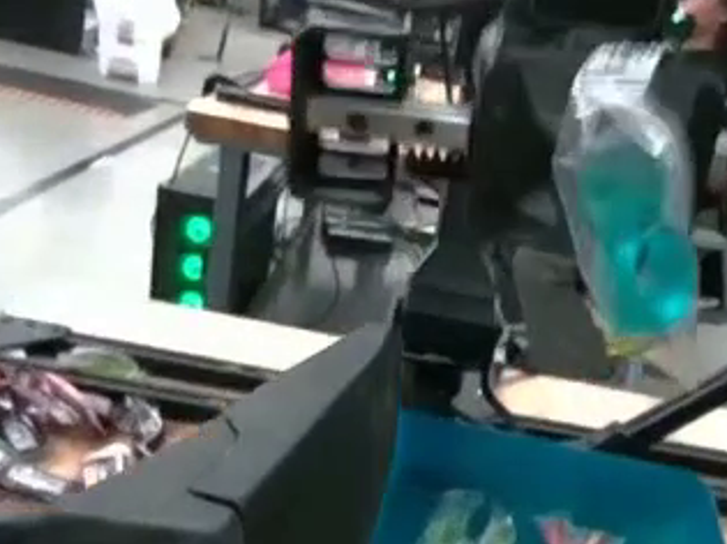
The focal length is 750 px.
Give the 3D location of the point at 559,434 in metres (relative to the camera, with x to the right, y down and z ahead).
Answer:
(0.177, 0.147, 0.660)

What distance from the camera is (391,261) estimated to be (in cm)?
290.4

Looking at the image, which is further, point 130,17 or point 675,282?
point 130,17

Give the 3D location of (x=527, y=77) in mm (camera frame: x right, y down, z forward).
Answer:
(45, -54, 199)

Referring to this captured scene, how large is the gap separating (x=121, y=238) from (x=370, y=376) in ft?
10.390

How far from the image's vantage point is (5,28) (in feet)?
17.739

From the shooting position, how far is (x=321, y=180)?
24.6cm

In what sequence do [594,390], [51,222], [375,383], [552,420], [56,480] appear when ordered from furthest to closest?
[51,222] → [594,390] → [552,420] → [56,480] → [375,383]

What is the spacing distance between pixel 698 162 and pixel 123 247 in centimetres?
301.5

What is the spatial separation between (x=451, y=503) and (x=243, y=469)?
0.537m

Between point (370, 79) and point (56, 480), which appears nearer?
point (370, 79)

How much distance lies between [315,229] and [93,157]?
1522 mm

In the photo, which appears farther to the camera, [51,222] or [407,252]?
[51,222]

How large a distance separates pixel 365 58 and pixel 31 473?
46.5 cm

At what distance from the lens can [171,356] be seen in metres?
0.721

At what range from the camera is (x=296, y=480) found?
70 millimetres

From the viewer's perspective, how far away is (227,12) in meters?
6.077

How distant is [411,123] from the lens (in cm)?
22.6

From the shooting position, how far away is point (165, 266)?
2313 mm

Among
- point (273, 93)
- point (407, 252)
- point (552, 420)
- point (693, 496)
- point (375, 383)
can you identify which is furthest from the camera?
point (407, 252)

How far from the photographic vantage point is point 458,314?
22.62 inches

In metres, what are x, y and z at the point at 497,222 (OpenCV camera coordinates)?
(0.039, -0.015, 0.216)

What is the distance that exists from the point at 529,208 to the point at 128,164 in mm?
3895
